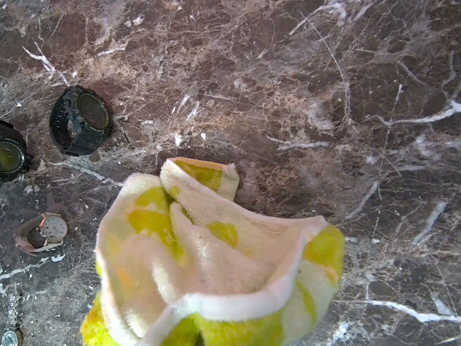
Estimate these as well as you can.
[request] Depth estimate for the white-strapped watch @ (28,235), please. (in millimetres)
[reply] Somewhere near 312 mm.
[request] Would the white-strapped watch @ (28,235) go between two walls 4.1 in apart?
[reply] Yes.
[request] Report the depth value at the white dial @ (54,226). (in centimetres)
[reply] Looks like 28.3 cm.
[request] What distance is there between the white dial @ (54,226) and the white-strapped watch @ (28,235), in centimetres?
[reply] Roughly 6.2 cm in a straight line.
